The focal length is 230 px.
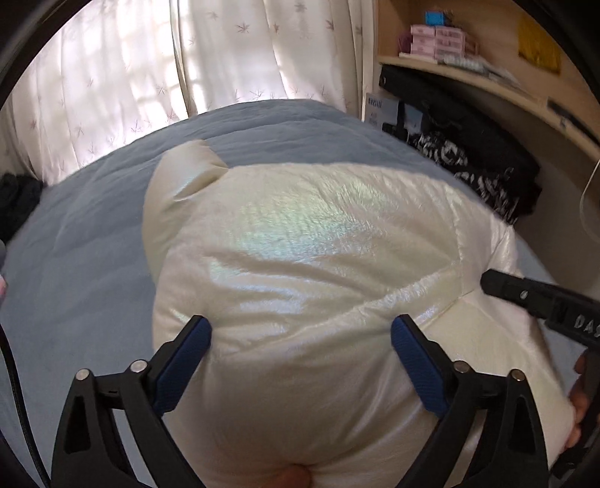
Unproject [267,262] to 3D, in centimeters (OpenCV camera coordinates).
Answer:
(-1.6, 0.4, 11.7)

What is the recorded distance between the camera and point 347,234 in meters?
0.122

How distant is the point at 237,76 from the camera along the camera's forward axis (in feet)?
2.598

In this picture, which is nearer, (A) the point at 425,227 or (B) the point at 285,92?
(A) the point at 425,227

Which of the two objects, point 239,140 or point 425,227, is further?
point 239,140

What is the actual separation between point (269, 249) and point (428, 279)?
92 mm

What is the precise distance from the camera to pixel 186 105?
82.4 centimetres

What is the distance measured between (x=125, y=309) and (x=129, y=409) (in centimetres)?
26.1

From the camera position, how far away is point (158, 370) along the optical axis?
6.2cm

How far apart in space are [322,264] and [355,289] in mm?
21

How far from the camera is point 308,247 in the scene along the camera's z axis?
119 mm

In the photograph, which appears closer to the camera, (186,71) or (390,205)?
(390,205)

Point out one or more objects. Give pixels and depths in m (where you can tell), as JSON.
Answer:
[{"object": "wooden shelf", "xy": [468, 76]}, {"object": "shiny cream puffer jacket", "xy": [300, 240], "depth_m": 0.121}, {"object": "blue bed", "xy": [85, 232]}]

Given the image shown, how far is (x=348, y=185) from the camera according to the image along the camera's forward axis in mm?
138

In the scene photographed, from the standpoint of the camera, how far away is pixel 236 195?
140 millimetres

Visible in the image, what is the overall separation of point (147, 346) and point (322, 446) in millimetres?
214

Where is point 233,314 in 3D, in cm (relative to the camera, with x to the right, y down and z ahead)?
(-3.2, 2.9, 10.6)

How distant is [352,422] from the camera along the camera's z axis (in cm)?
8.5
